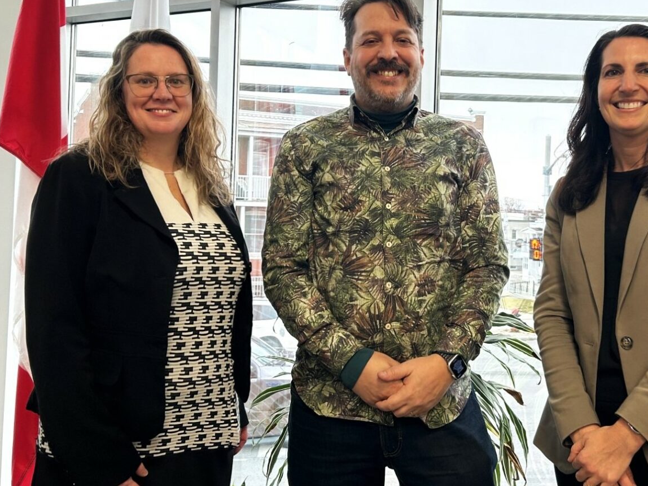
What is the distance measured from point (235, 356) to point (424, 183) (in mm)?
668

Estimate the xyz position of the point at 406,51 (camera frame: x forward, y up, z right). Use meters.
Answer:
(1.89, 0.51, 0.22)

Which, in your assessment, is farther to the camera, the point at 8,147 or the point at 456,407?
the point at 8,147

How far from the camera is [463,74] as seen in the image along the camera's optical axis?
308 cm

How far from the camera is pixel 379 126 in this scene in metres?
1.94

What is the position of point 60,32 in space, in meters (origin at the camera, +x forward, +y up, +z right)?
(3.23, 0.92, -1.15)

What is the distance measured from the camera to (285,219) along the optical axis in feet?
6.19

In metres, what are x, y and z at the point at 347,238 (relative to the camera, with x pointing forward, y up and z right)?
(1.86, 0.01, 0.06)

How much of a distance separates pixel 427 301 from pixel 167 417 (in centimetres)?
68

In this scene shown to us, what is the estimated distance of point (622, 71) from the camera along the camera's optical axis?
5.31 ft

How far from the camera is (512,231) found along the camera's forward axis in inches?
119

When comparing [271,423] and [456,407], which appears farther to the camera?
[271,423]

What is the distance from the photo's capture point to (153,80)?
1857mm

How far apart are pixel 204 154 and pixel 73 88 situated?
266 centimetres

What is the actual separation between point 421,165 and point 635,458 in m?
0.87

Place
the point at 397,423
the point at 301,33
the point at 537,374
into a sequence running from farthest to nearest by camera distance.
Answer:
the point at 301,33 → the point at 537,374 → the point at 397,423

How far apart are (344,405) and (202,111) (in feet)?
2.83

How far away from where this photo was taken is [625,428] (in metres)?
1.47

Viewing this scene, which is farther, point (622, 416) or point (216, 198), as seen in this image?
point (216, 198)

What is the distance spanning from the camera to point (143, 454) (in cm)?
171

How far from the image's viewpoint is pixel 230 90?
3.73m

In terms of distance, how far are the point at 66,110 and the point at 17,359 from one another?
1.44m

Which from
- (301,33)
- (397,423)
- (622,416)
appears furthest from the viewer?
(301,33)
